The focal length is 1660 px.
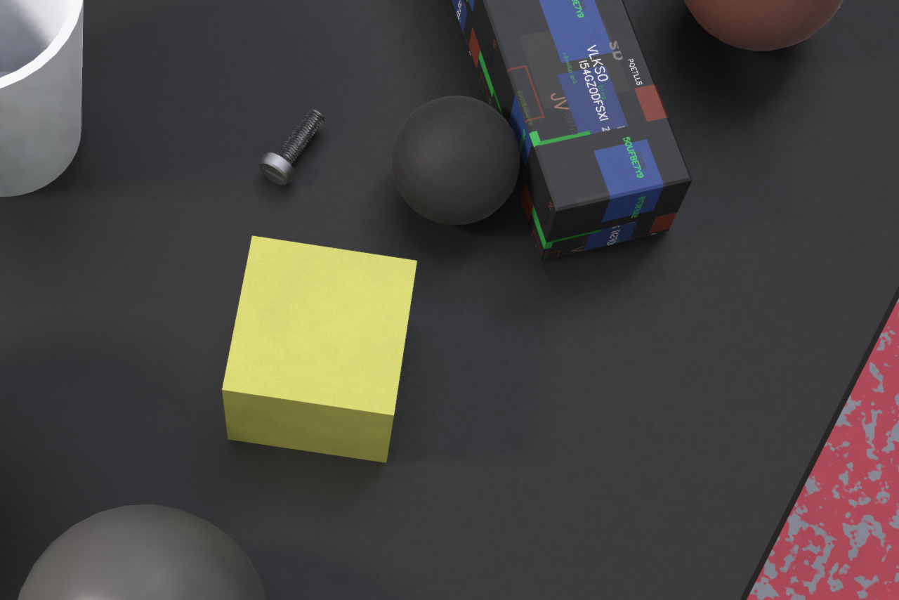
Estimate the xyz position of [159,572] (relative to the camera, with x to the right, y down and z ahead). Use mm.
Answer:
(-72, 67, 410)

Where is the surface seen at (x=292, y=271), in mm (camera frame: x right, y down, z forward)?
(-44, -8, 471)

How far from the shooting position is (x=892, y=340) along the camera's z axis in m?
1.270

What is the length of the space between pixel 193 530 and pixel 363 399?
61 millimetres

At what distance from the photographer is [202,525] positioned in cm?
43.2

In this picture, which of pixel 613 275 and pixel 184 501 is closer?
pixel 184 501

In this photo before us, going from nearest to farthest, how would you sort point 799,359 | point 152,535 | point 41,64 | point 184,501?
point 152,535, point 41,64, point 184,501, point 799,359

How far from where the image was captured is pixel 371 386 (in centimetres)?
45.9

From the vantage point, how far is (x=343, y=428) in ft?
1.548

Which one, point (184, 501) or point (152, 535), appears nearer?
point (152, 535)

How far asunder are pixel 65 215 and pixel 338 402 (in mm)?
121

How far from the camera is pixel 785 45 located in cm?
54.1

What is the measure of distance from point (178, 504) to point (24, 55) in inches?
6.00

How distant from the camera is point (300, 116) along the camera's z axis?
539 mm

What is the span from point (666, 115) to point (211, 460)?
0.565ft

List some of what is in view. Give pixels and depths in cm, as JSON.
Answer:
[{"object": "ball", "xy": [455, 160], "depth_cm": 49.5}, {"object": "block", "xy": [317, 349], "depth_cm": 46.2}]

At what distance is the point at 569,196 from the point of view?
49.4 centimetres

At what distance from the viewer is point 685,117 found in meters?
0.551
